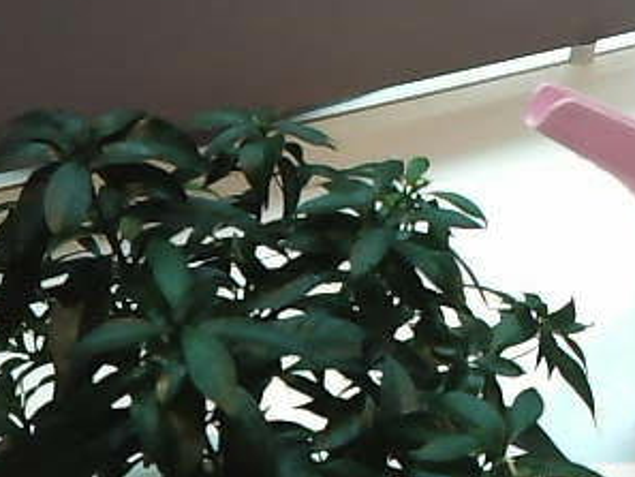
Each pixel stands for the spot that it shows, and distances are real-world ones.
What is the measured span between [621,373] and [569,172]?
0.730 ft

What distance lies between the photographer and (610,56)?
35.97 inches

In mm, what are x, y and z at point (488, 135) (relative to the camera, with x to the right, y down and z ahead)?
(145, -87, 826)

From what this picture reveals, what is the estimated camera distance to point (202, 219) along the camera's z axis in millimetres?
267

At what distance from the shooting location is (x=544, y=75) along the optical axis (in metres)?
0.895

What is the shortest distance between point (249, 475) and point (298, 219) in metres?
0.087

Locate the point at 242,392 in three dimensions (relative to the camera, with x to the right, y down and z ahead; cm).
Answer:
(-1.6, 3.4, 21.3)

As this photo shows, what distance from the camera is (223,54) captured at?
2.553ft

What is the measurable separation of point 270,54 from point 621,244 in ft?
1.019

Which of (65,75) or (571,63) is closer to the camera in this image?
(65,75)

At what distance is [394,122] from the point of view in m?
0.850

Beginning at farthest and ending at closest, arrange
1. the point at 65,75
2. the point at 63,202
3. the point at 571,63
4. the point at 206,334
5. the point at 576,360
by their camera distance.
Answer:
the point at 571,63 > the point at 65,75 > the point at 576,360 > the point at 63,202 > the point at 206,334

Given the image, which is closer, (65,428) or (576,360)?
(65,428)

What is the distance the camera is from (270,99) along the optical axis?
2.684 feet

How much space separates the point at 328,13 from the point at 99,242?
56.2cm

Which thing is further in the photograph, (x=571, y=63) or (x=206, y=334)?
(x=571, y=63)

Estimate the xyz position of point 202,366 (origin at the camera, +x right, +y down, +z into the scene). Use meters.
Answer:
(-0.025, 0.028, 0.211)

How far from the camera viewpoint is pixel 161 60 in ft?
2.511

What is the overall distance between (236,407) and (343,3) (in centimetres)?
61.4

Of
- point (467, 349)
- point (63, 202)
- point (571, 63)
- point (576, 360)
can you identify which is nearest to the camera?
point (63, 202)

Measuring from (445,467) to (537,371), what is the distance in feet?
1.330

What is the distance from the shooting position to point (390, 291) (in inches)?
10.56

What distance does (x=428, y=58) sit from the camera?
0.843m
